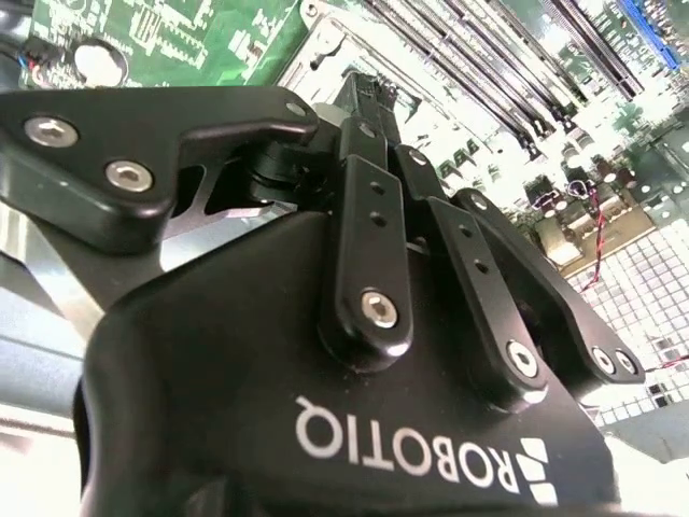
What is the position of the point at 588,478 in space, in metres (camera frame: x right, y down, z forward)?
(0.044, 0.040, 0.076)

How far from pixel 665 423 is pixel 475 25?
201 millimetres

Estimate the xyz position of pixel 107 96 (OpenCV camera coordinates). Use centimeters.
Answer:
(-4.7, -3.2, 8.5)

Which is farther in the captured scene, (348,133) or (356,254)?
(348,133)

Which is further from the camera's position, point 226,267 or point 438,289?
point 438,289

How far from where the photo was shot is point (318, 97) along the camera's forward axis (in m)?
0.206

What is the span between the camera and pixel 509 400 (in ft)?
0.249

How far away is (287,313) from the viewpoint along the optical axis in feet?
0.237

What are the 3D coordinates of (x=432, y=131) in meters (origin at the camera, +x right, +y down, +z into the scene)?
(0.047, -0.066, 0.224)

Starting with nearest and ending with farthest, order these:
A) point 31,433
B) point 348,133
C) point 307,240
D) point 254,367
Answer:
point 254,367 → point 307,240 → point 348,133 → point 31,433

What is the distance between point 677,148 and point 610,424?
14.9 centimetres

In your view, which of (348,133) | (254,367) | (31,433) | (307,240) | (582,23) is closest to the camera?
(254,367)

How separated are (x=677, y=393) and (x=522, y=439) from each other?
176mm

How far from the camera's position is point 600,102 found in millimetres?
216

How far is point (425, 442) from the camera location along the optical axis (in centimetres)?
6.6

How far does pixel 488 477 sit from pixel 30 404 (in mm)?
146

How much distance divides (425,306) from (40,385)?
139 mm

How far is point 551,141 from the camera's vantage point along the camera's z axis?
0.712 ft

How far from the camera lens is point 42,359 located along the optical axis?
0.505 ft

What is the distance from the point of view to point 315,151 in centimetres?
11.9

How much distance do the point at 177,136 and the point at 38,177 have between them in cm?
2.7

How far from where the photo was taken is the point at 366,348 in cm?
6.7

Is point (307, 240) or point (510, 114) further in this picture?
point (510, 114)
